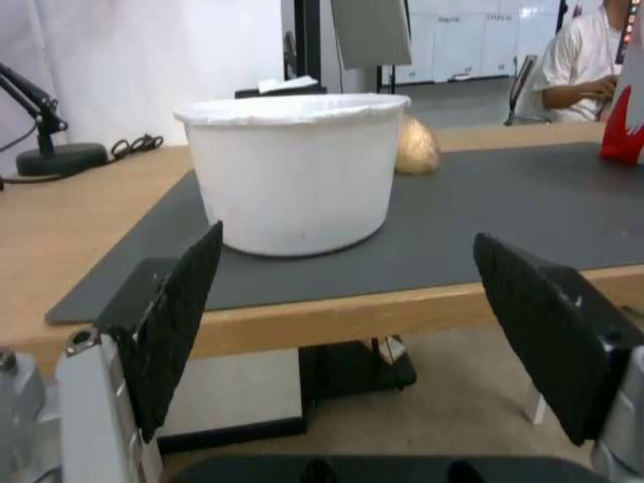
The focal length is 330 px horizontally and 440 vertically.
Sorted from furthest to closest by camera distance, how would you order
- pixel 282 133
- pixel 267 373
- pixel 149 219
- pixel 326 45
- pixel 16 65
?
pixel 326 45, pixel 267 373, pixel 16 65, pixel 149 219, pixel 282 133

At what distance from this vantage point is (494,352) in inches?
55.49

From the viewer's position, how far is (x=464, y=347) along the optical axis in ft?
4.704

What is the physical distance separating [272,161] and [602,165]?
0.554 meters

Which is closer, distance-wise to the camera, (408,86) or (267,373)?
(267,373)

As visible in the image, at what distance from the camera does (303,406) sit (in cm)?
111.2

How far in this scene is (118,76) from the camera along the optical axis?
0.767m

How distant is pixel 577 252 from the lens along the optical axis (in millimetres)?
285

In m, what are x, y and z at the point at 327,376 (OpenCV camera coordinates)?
(0.021, 0.384, 1.226)

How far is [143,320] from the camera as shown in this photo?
81mm

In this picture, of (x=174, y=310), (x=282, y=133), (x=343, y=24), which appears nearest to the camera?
(x=174, y=310)

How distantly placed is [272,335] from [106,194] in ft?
1.267

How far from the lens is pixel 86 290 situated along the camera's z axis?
0.849ft

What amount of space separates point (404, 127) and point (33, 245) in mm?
475

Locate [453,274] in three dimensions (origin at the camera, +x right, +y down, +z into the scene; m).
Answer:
(0.107, 0.020, 0.266)

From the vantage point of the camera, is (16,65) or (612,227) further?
(16,65)

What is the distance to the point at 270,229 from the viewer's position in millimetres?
272

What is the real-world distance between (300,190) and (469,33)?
3160 millimetres

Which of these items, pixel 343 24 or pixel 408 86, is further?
pixel 408 86

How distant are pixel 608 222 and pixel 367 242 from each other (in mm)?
259

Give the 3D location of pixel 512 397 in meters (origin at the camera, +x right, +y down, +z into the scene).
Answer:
(0.718, 0.444, 1.215)

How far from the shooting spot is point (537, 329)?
91 mm

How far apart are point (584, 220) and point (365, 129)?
262 mm
